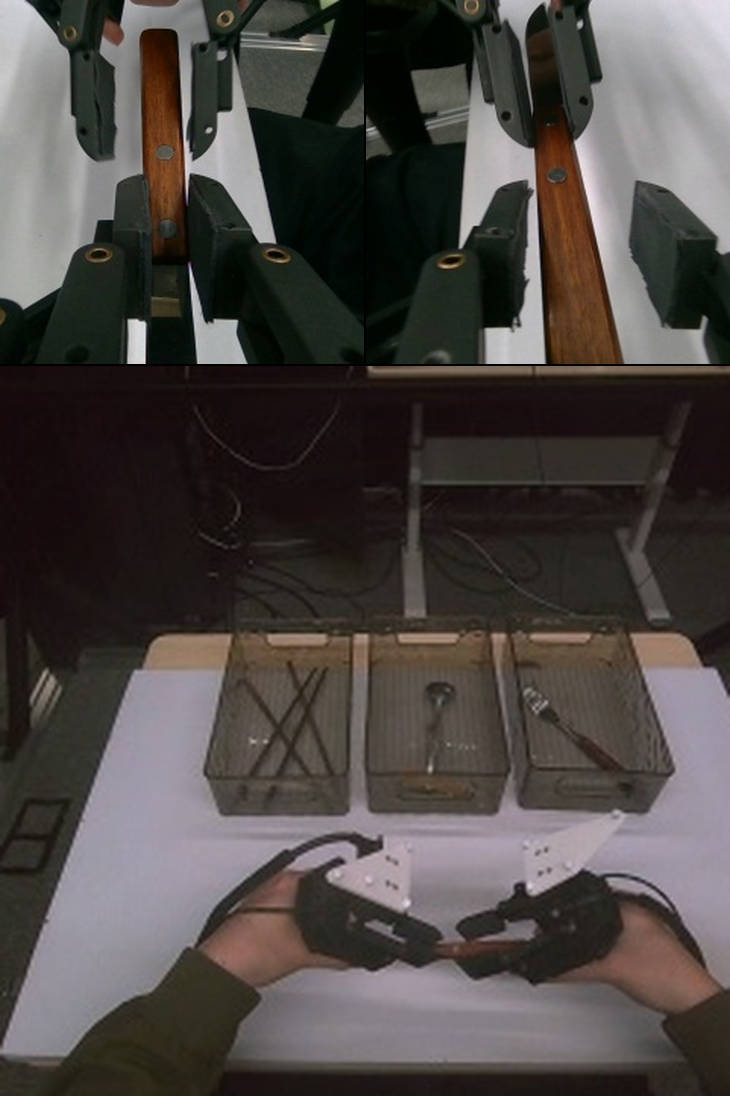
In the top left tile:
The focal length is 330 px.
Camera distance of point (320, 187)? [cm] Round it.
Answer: around 30 cm
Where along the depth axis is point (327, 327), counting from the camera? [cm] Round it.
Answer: around 5 cm
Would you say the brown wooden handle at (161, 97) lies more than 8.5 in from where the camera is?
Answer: nope
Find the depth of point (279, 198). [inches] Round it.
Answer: around 12 in
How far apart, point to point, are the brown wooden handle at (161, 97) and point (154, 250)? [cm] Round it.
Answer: around 5 cm
